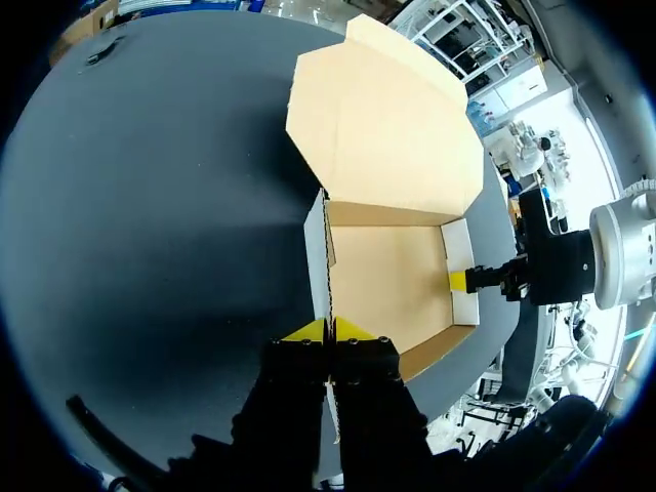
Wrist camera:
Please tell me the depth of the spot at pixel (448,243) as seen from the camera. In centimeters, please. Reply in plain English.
Roughly 24.6 cm from the viewpoint.
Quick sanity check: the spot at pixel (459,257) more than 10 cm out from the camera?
yes
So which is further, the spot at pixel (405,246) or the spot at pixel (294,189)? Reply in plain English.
I'd go with the spot at pixel (405,246).
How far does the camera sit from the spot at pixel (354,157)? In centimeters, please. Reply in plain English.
Roughly 13.6 cm from the viewpoint.
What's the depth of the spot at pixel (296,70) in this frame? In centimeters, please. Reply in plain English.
I'd say 10.2 cm.
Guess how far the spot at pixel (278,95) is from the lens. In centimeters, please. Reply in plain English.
The camera is 18.9 cm from the spot at pixel (278,95).
